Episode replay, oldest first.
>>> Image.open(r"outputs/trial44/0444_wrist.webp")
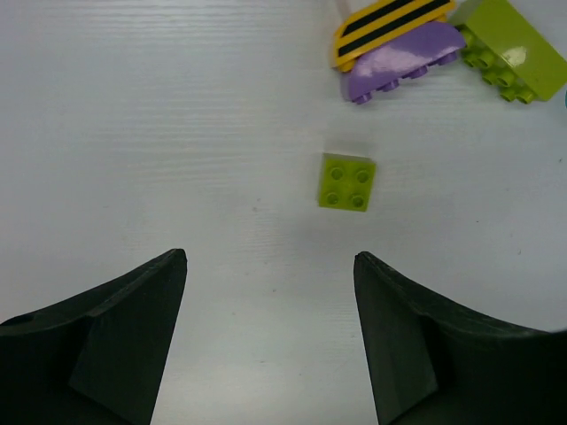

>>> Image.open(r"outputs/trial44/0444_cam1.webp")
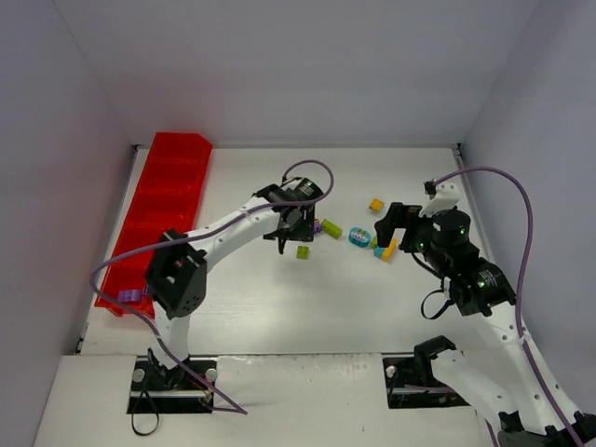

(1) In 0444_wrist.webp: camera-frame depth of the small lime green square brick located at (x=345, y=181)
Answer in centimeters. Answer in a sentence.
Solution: The estimated depth of the small lime green square brick located at (x=345, y=181) from the camera is 21.3 cm.
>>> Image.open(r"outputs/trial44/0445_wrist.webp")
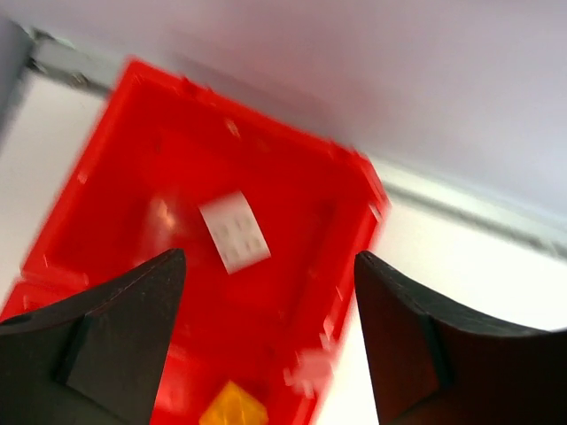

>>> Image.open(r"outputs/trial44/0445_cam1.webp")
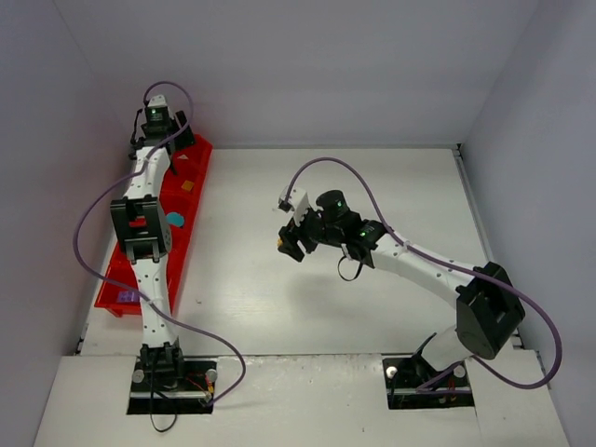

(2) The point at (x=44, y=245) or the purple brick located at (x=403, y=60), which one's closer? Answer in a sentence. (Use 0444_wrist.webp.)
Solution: Looking at the purple brick located at (x=403, y=60) and the point at (x=44, y=245), the camera sits closer to the purple brick located at (x=403, y=60).
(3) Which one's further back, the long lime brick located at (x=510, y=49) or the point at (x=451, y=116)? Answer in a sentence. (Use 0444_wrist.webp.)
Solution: When the long lime brick located at (x=510, y=49) and the point at (x=451, y=116) are compared by camera distance, the farther is the point at (x=451, y=116).
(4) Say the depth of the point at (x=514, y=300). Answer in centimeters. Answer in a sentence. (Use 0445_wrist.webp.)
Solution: The point at (x=514, y=300) has a depth from the camera of 29.2 cm.
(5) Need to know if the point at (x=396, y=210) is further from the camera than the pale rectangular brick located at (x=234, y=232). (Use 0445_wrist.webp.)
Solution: Yes.
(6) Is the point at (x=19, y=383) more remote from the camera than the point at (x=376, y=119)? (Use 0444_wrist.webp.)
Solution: No.
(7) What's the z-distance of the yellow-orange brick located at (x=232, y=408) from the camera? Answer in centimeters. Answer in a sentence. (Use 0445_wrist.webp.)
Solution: Relative to the camera, the yellow-orange brick located at (x=232, y=408) sits at a depth of 22.0 cm.
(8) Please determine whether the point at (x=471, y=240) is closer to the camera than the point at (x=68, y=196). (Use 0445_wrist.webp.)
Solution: No.
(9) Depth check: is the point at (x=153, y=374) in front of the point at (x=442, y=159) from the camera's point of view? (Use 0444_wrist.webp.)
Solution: Yes.
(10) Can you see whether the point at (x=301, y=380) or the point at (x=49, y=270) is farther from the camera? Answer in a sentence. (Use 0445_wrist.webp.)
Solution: Comparing how far the point at (x=301, y=380) and the point at (x=49, y=270) are from the camera, the farther is the point at (x=301, y=380).
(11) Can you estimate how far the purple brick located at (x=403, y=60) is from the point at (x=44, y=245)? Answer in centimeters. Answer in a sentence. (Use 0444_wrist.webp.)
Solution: The 3D distance between the point at (x=44, y=245) and the purple brick located at (x=403, y=60) comes to 27.3 cm.
